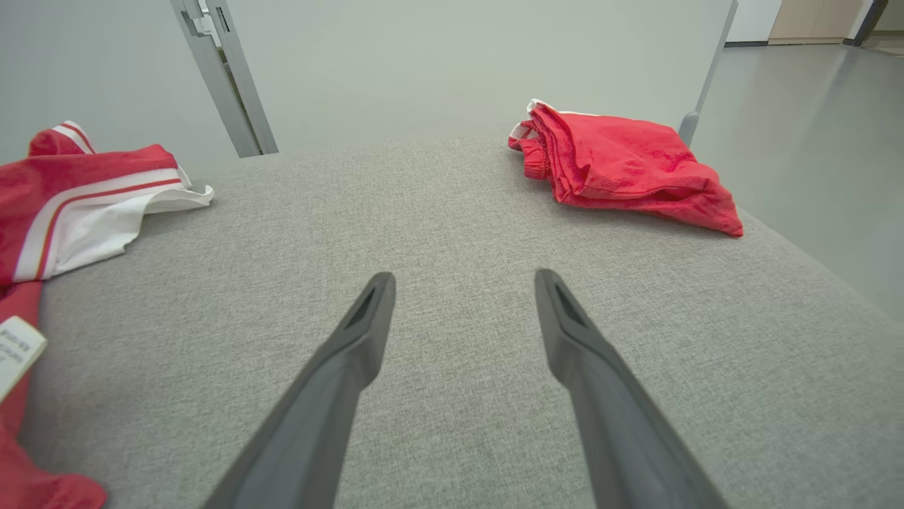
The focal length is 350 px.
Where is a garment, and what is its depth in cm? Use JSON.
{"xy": [616, 163], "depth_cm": 26.1}
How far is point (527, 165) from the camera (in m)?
0.284
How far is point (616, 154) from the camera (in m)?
0.277
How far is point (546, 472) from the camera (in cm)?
14.7
